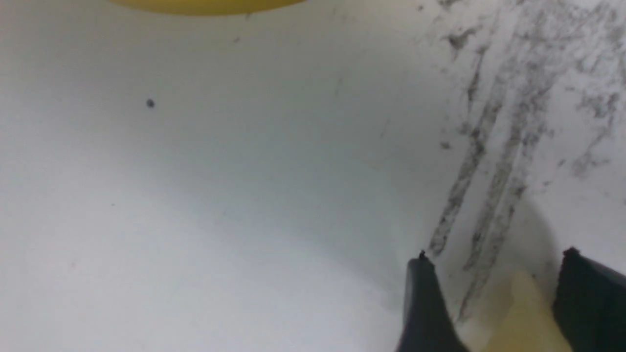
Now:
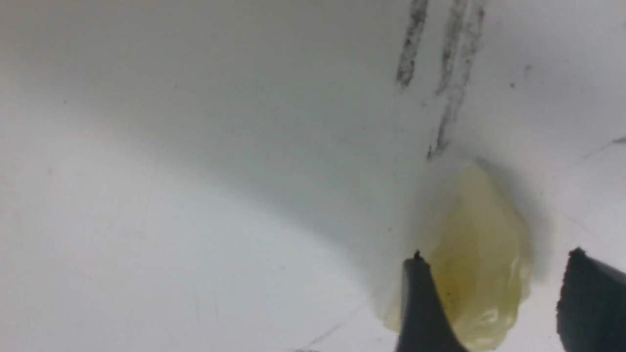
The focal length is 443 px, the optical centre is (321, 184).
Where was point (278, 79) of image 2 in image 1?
[321, 227]
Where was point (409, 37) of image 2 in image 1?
[445, 216]
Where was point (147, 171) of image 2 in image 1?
[173, 286]
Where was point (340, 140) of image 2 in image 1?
[367, 293]
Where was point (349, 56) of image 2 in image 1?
[390, 220]
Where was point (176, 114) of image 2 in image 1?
[218, 238]
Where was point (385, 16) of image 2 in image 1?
[427, 194]
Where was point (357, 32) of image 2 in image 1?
[400, 202]
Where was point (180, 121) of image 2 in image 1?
[219, 245]
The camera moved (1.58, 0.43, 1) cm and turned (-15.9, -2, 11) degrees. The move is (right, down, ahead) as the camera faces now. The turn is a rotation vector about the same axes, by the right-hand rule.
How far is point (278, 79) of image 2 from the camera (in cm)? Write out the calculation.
In image 1: (321, 227)
Lens distortion: small
With the camera's turn undone = (321, 227) rotated by (15.9, 2, -11) degrees = (333, 101)
Disparity in x = 333 - 278 = 55 px
Pixels from centre = 333 - 321 = 12 px
Depth = (focal length * move right - pixels from centre * move ahead) / disparity = (443 * 1.58 - 12 * 1) / 55 = (699.94 - 12) / 55 = 687.94 / 55 = 12.5 cm
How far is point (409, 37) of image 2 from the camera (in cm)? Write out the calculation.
In image 1: (445, 216)
Lens distortion: small
With the camera's turn undone = (445, 216) rotated by (15.9, 2, -11) degrees = (457, 65)
Disparity in x = 457 - 409 = 48 px
Pixels from centre = 457 - 321 = 136 px
Depth = (focal length * move right - pixels from centre * move ahead) / disparity = (443 * 1.58 - 136 * 1) / 48 = (699.94 - 136) / 48 = 563.94 / 48 = 11.7 cm
